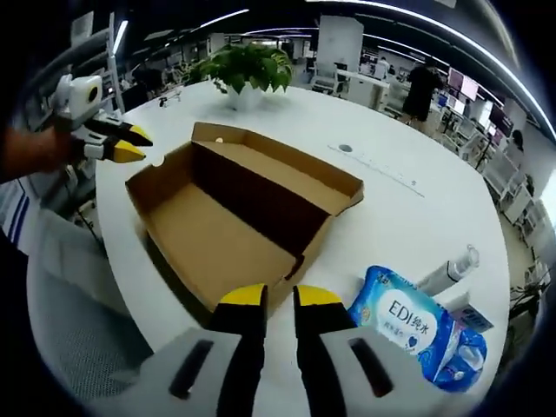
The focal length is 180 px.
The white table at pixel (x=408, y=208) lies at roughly 322mm from the camera.
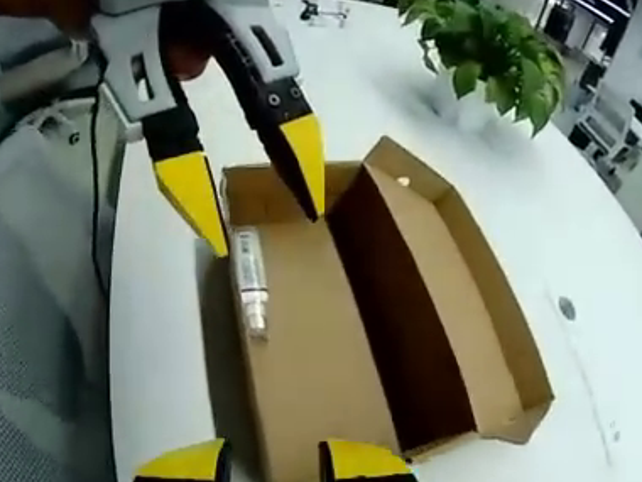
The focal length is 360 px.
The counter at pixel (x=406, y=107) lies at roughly 709mm from the camera.
